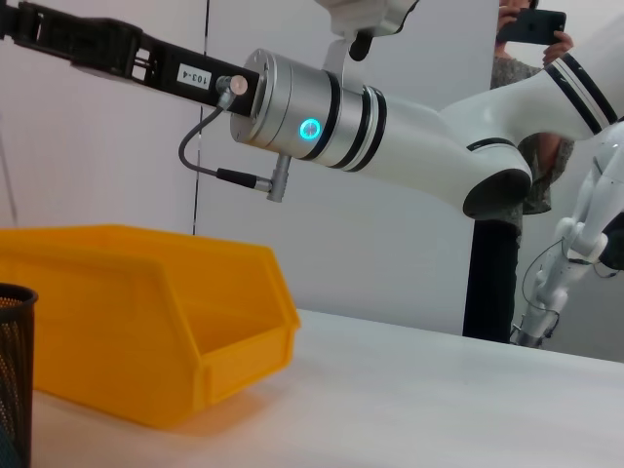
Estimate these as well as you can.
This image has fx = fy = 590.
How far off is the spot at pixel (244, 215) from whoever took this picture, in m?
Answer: 0.866 m
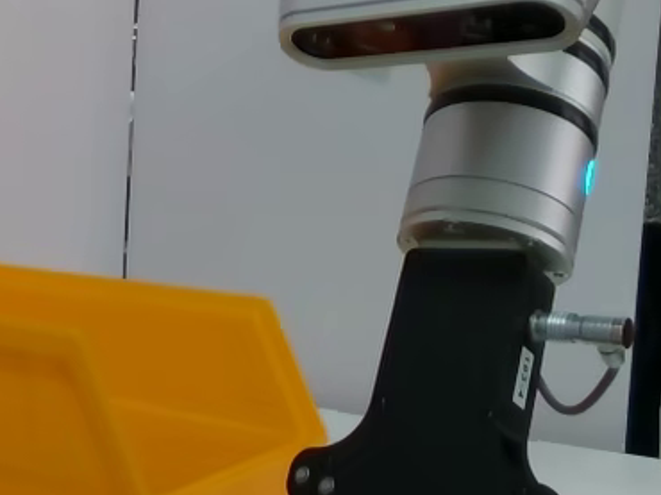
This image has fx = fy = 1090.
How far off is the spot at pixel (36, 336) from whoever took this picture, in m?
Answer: 0.398 m
